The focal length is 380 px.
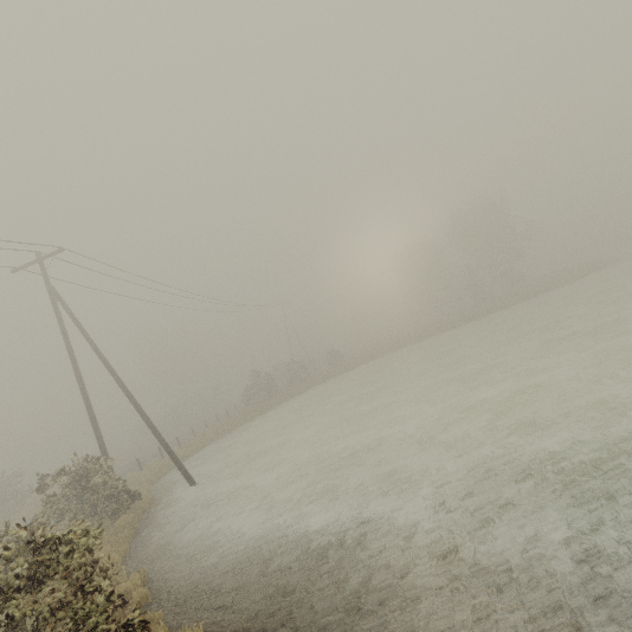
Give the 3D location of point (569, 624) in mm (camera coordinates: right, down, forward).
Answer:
(2582, 3142, 3559)

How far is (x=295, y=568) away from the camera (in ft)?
21.9

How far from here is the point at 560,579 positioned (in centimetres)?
414

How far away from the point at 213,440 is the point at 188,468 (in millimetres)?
7127

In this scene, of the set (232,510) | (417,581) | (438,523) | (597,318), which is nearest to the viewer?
(417,581)

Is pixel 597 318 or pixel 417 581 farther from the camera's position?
pixel 597 318

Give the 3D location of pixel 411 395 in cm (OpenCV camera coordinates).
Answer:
(458, 386, 1766)

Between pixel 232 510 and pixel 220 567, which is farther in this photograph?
pixel 232 510

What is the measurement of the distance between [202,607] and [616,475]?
735 cm

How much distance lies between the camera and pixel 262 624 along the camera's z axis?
5.52 meters

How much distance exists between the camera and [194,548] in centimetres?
962

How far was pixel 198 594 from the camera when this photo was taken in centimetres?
718

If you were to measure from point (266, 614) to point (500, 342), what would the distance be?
801 inches

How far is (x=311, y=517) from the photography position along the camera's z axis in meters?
8.60

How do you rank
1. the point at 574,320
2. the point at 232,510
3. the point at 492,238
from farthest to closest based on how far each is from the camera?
the point at 492,238 → the point at 574,320 → the point at 232,510

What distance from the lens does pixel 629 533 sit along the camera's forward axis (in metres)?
4.40

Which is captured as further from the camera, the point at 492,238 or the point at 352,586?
the point at 492,238

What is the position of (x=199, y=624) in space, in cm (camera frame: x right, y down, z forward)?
(-191, 512, 620)

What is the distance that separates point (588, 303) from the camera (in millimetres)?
22712
